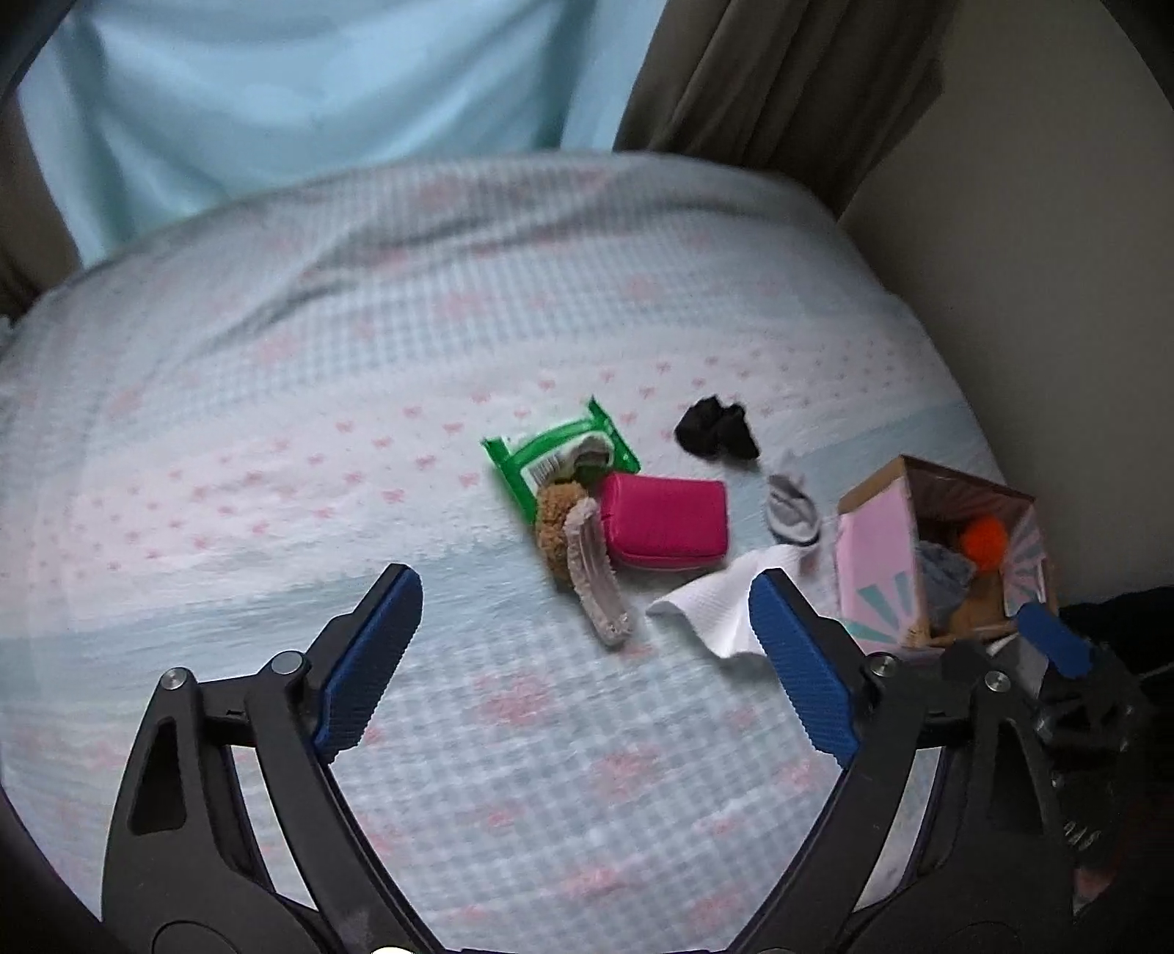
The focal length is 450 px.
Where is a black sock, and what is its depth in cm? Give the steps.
Position in the image: (717, 428)
Endpoints: (715, 461), (719, 399)
Span in the image = √((719 − 715)² + (461 − 399)²) = 62 px
Real span ≈ 6.0 cm
Distance from the camera = focal length × real span / span in the image = 450 × 6.0 / 62 = 43.5 cm
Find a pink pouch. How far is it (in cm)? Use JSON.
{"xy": [666, 519], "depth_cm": 34.2}
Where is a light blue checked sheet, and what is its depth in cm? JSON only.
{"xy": [293, 412], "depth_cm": 34.7}
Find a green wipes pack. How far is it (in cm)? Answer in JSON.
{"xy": [558, 457], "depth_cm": 34.1}
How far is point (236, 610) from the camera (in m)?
0.256
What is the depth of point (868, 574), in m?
0.350
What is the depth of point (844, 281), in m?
0.621
